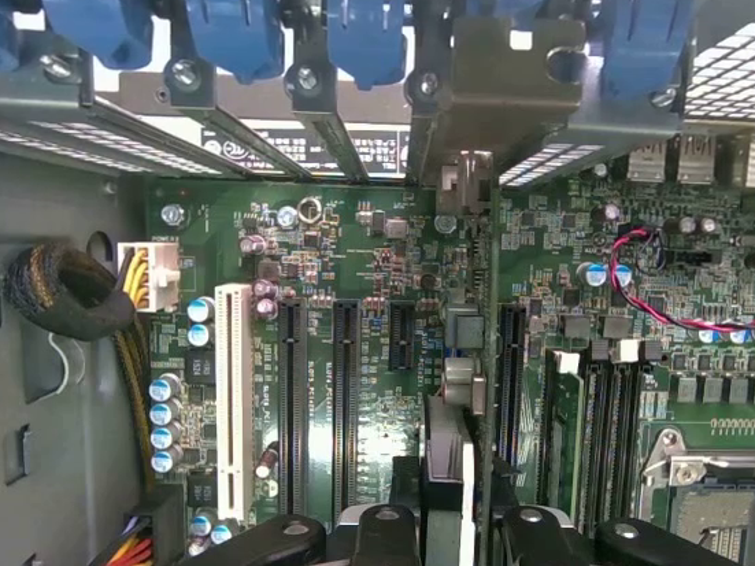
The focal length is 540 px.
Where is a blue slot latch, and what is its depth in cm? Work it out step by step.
Location: (233, 23)
Edge pixels: (190, 31), (276, 14)
Size in the image = √((276 − 190)² + (31 − 14)²) = 88 px
True size ≈ 1.2 cm
Distance from the camera = focal length × true size ÷ size in the image = 540 × 1.2 ÷ 88 = 7.4 cm
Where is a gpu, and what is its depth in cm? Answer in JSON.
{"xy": [452, 470], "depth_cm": 12.8}
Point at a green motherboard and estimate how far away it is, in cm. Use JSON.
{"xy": [356, 256], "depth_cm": 20.2}
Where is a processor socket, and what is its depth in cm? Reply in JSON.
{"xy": [733, 495], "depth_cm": 21.7}
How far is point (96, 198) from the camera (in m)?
0.177
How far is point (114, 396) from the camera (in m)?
0.191
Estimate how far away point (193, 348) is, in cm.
20.0
